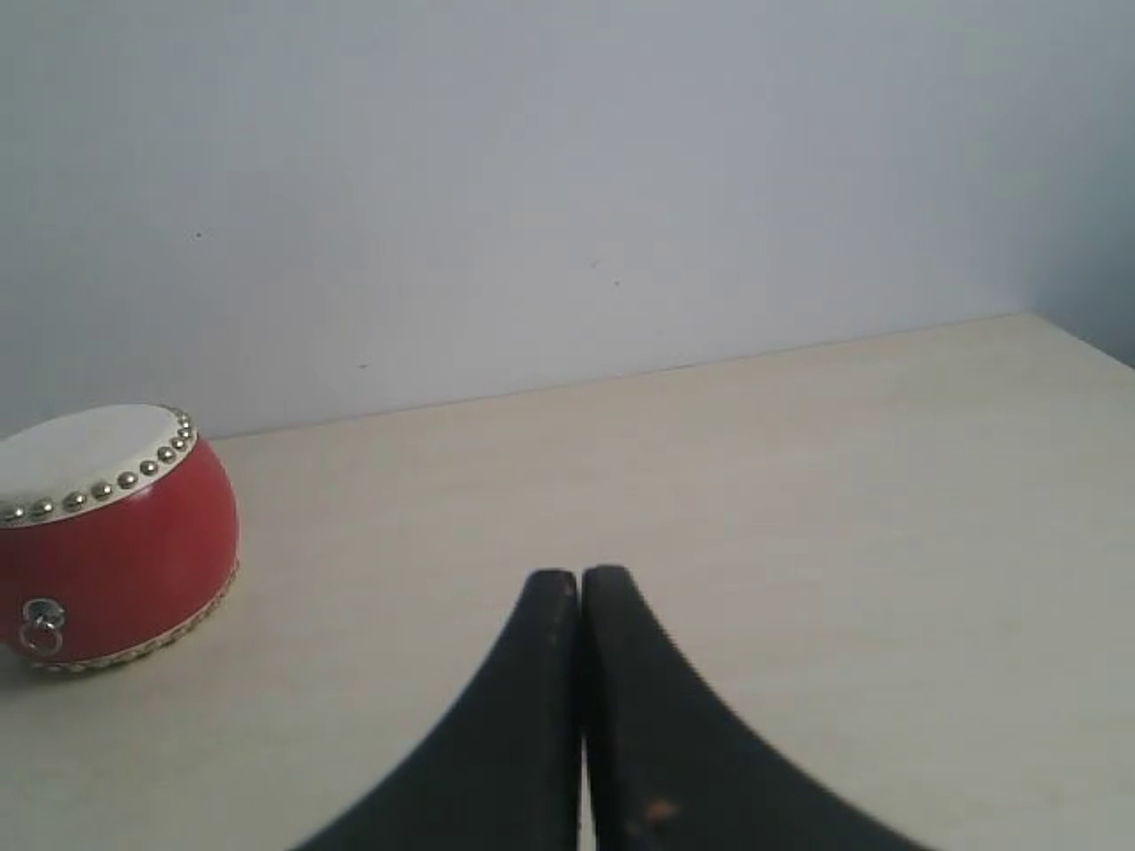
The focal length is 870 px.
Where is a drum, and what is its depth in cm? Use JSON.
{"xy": [112, 532], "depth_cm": 42.8}
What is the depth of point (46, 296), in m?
0.624
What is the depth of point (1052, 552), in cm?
45.2
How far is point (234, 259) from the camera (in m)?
0.626
